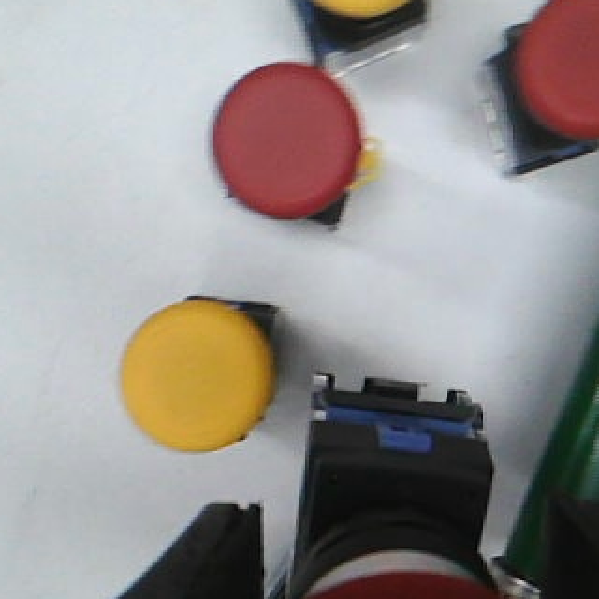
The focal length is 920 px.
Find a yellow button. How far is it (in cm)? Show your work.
Position in the image: (199, 377)
Edges: (122, 375), (274, 375)
Apparent span = 274 - 122 = 152 px
Physical span ≈ 3.8 cm
Depth = focal length × physical span / apparent span = 920 × 3.8 / 152 = 23.0 cm
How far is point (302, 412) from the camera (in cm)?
30.8
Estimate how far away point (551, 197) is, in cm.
30.6
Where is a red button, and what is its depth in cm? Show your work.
Position in the image: (287, 124)
Edges: (287, 62), (287, 218)
Apparent span = 218 - 62 = 156 px
Physical span ≈ 3.8 cm
Depth = focal length × physical span / apparent span = 920 × 3.8 / 156 = 22.4 cm
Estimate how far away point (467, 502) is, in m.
0.15
